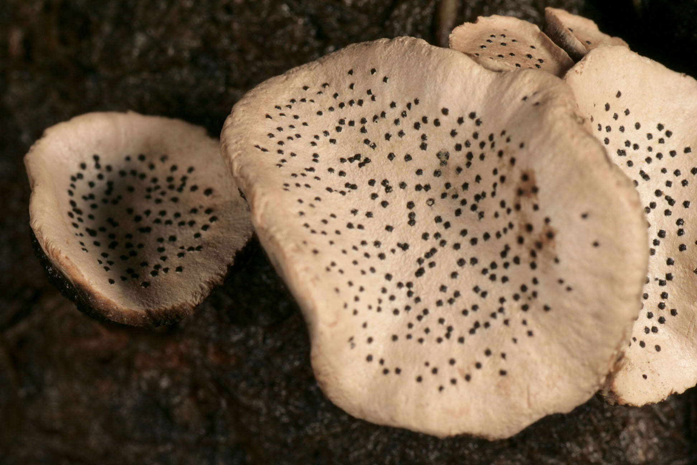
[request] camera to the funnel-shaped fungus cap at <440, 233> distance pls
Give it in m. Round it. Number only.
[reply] 0.02
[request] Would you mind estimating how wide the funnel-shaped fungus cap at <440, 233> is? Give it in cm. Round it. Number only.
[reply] 1
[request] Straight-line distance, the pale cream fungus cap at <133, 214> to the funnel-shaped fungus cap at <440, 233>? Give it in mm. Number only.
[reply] 10
